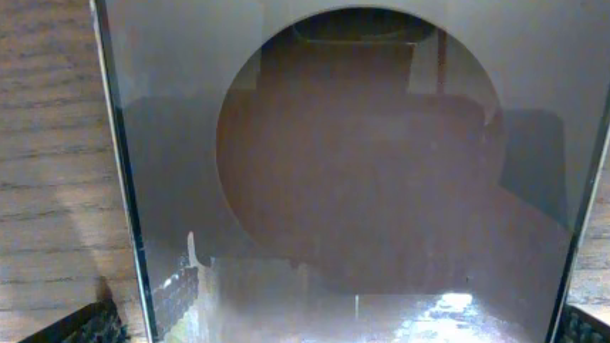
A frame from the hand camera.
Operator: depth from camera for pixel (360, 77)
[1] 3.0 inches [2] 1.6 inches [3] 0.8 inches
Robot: 1
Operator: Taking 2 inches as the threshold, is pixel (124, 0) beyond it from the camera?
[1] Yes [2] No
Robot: 1
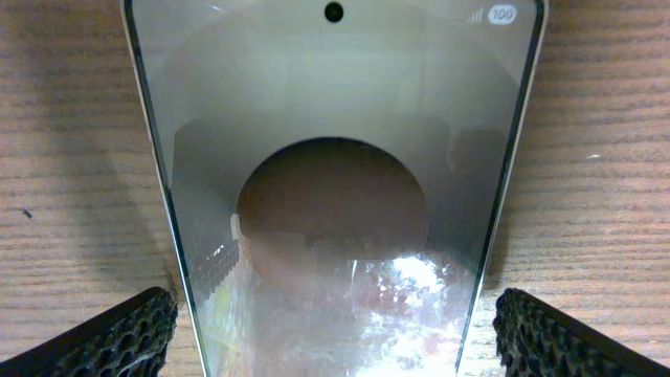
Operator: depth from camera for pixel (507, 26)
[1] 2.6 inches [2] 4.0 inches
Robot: 1
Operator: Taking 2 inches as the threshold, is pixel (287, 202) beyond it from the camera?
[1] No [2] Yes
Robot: 2
